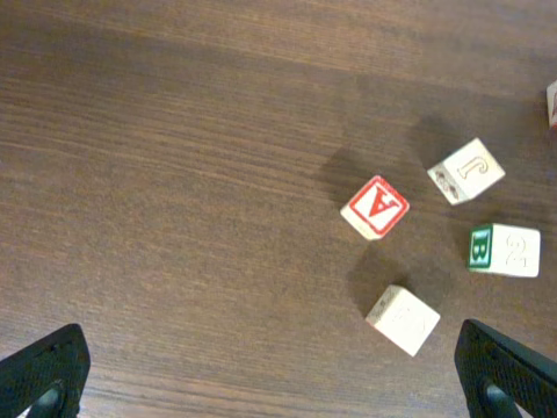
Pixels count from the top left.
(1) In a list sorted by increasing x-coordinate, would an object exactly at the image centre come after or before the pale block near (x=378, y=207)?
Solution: before
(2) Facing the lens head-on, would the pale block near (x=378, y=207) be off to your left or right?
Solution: left
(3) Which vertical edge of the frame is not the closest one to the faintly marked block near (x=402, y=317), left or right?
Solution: left
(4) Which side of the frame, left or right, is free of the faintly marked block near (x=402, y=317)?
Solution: left
